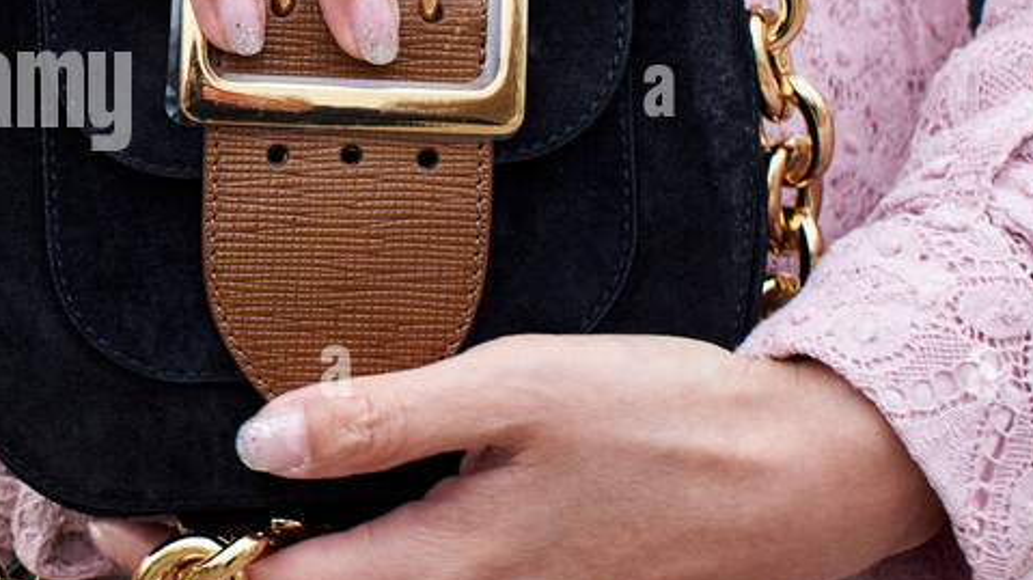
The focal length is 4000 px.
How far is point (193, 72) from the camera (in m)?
0.95
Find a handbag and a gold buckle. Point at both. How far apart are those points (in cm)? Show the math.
Handbag: pixel (320, 199), depth: about 95.8 cm
Gold buckle: pixel (376, 93), depth: about 94.9 cm
Offset in the image plane: about 2.8 cm
Depth offset = 95.8 - 94.9 = 0.9 cm
Distance = sqrt(offset in the image plane^2 + depth offset^2) = sqrt(2.8^2 + 0.9^2) = 2.9 cm
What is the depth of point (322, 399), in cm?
93.2
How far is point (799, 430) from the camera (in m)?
0.94
